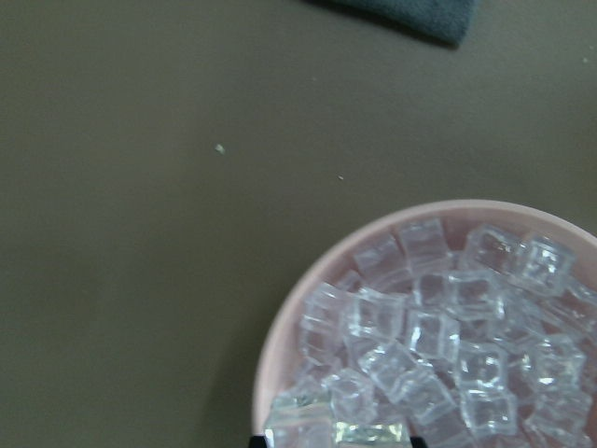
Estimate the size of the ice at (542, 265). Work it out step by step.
True size ≈ 2.7 cm
Edge pixels: (533, 291), (551, 240)
Size in pixels = √((551 - 533)² + (291 - 240)²) = 54 px
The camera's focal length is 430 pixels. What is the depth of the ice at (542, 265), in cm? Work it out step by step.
Distance = focal length · true size / size in pixels = 430 · 2.7 / 54 = 21.5 cm
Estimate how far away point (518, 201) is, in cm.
28.8
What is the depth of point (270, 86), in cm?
29.1
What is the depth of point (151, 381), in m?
0.295
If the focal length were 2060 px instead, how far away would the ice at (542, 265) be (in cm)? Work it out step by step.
Distance = focal length · true size / size in pixels = 2060 · 2.7 / 54 = 103.0 cm
